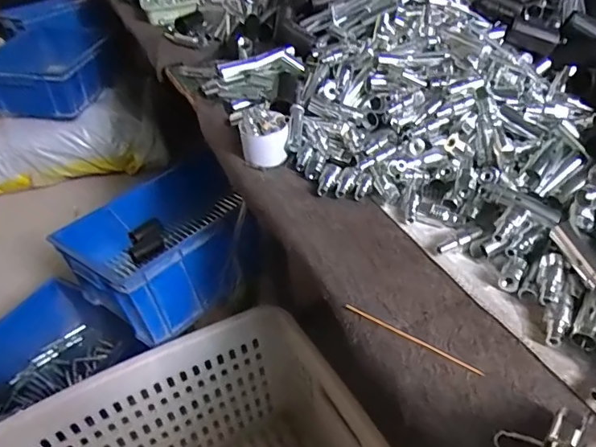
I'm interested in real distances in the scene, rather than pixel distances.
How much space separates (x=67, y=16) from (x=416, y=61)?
67.11 inches

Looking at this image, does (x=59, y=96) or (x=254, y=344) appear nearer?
(x=254, y=344)

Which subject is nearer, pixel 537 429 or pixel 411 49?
pixel 537 429

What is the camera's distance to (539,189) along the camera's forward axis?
0.517 meters

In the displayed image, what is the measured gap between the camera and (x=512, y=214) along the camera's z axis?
0.480m

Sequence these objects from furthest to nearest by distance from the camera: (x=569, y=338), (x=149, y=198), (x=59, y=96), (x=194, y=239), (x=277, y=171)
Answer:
(x=59, y=96) > (x=149, y=198) > (x=194, y=239) > (x=277, y=171) > (x=569, y=338)

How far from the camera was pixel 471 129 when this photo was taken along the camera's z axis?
1.885 ft

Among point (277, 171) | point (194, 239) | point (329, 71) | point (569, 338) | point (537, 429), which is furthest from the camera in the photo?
point (194, 239)

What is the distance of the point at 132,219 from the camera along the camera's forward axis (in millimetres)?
1046

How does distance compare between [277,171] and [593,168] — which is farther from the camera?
[277,171]

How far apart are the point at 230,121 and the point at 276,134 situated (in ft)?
0.380

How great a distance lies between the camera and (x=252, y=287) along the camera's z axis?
2.970 ft

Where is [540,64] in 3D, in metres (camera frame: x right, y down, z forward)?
(0.314, -0.206, 0.621)

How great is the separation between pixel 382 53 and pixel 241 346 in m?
0.512

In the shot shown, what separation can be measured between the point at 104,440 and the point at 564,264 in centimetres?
72.8

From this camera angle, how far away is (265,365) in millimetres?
885

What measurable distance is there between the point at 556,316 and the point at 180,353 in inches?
21.89

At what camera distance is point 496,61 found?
605 mm

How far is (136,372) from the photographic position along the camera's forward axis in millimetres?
751

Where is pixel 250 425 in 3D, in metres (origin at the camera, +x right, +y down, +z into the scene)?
(-0.092, 0.394, 0.960)

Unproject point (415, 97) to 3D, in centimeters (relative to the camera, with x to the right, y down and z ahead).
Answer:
(14.6, -15.7, 60.4)

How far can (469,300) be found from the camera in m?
0.452

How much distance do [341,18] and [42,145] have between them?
3.872ft
